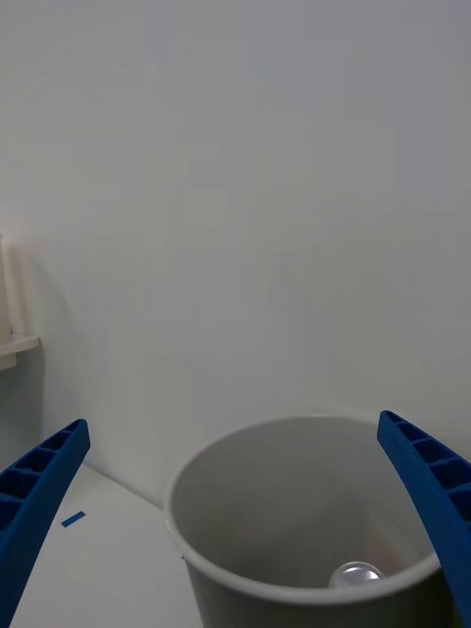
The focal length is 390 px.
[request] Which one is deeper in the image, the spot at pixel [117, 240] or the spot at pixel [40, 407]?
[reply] spot at pixel [40, 407]
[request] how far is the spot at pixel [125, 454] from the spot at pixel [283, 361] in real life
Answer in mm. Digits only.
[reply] 417
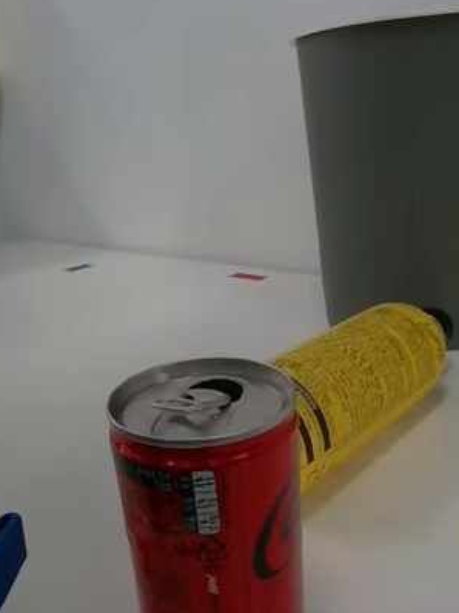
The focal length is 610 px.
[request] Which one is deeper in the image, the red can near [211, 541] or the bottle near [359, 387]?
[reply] bottle
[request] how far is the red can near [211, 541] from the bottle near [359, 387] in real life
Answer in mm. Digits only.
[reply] 157
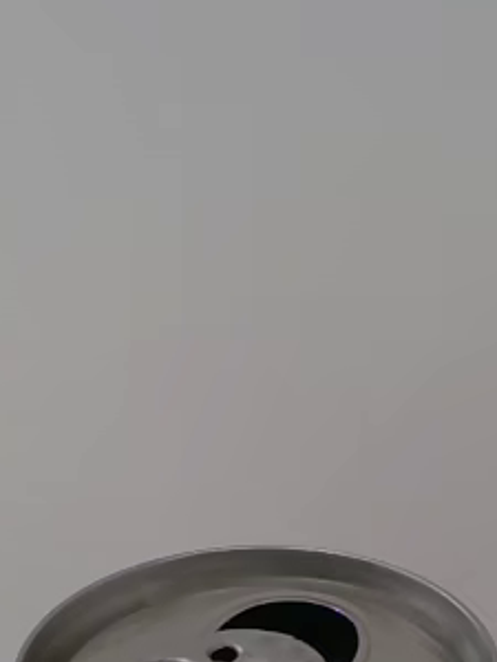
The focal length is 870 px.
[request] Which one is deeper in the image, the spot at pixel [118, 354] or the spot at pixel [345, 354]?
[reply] spot at pixel [118, 354]
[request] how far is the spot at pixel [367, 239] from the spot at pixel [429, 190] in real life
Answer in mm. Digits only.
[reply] 20
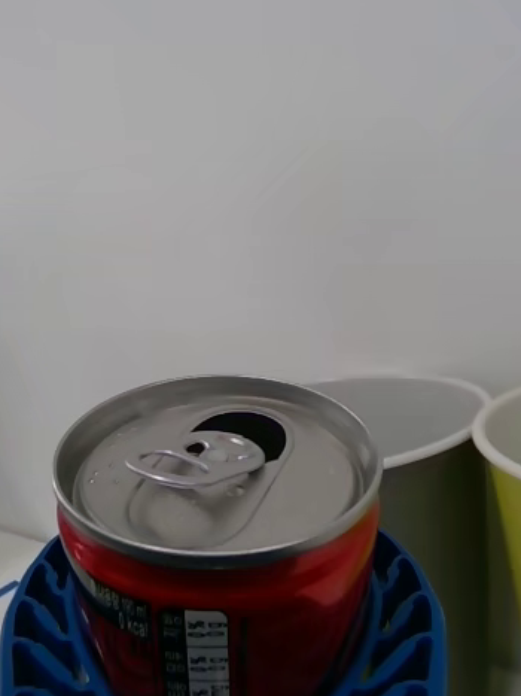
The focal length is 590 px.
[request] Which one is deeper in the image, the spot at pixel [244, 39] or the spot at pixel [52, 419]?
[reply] spot at pixel [52, 419]
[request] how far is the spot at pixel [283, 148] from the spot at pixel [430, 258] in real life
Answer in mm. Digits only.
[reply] 153
